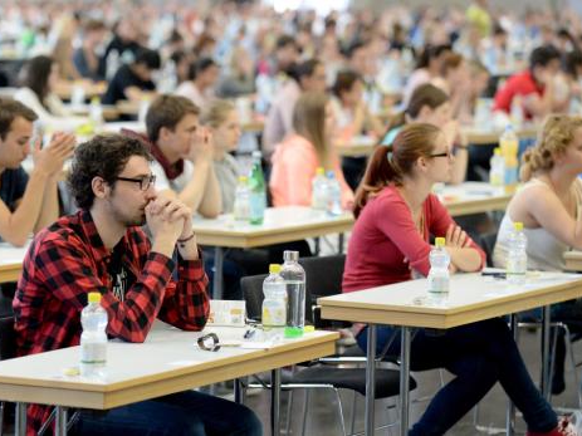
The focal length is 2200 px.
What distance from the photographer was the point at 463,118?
17.6 metres

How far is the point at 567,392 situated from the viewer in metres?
9.92

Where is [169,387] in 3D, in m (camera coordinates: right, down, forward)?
(-0.31, 0.42, 5.51)

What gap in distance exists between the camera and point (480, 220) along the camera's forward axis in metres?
12.7

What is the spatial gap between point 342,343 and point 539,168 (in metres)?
1.90

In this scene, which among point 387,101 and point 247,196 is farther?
point 387,101

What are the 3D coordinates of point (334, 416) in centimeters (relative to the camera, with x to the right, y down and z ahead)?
(18, 82, 914)

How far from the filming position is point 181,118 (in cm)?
970

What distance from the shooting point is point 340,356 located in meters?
7.94

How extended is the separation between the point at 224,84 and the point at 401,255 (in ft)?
48.0

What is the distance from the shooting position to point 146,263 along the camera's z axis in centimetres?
629

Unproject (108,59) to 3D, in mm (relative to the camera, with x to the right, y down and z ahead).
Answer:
(-2118, -1841, 25582)

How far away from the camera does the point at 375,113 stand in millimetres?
19072

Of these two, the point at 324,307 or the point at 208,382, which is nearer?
the point at 208,382

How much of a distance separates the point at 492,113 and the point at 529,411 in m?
10.3

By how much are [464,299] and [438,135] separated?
123cm

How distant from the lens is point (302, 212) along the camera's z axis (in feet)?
34.4

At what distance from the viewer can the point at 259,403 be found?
9314 mm

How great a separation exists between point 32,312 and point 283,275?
0.94 metres

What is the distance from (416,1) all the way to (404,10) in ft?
12.7

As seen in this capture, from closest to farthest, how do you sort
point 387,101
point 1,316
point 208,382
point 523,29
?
1. point 208,382
2. point 1,316
3. point 387,101
4. point 523,29

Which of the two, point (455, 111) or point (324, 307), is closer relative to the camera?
point (324, 307)

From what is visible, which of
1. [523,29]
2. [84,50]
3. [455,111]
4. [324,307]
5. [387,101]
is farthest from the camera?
[523,29]
